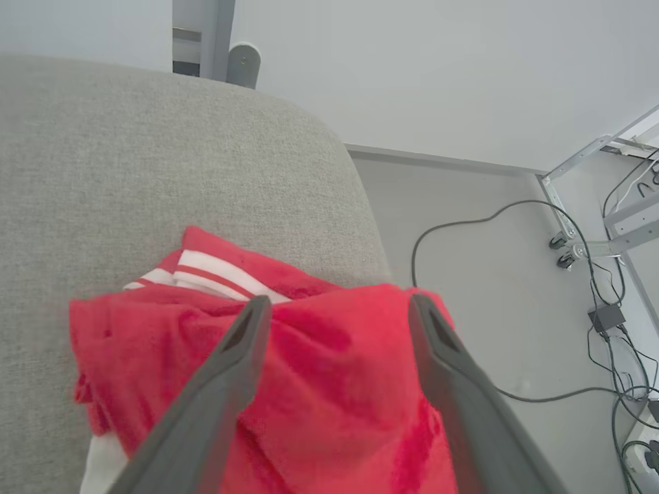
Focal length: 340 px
Question: depth from camera for point column 12, row 91
Measure in centimeters. Reply in plain English.
Answer: It's roughly 22.6 cm from the lens.

Question: closer to camera: point column 40, row 342 or point column 357, row 134? Reply in plain English.
Answer: point column 40, row 342

Question: Does point column 23, row 210 appear deeper in the image than point column 266, row 189?
Answer: no

Question: Please report the distance between the lens and point column 88, row 88. Measure in centimeters. Reply in plain English.
Answer: Maybe 25.1 cm.

